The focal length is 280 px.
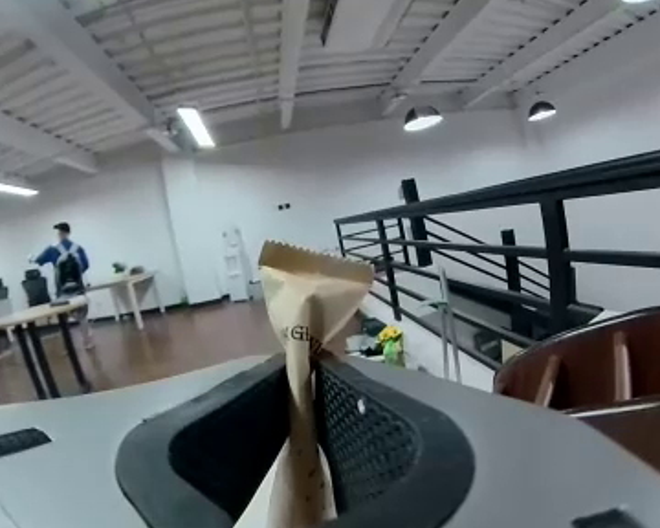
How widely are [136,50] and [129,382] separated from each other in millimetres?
3006

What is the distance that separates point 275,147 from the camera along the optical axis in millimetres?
4229

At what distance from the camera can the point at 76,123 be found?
97.36 inches

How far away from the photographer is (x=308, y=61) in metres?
2.80

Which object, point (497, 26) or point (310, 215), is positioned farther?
point (310, 215)

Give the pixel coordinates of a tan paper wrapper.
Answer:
[301,305]

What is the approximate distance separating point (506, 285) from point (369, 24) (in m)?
4.16

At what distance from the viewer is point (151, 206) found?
3.94 meters

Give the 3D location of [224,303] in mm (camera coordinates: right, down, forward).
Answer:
(-1677, 665, 4278)

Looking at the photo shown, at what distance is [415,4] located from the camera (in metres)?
2.04

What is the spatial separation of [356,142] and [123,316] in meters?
5.09

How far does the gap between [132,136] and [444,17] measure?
4.71 metres

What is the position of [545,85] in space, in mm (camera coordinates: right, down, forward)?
(4430, -3356, 4132)

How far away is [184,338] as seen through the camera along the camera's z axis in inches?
114.19

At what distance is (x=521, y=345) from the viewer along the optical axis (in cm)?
99.2

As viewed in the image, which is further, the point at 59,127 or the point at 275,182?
the point at 275,182

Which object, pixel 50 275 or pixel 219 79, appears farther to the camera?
pixel 50 275

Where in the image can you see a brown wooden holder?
(637, 389)

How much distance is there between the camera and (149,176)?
3.85m
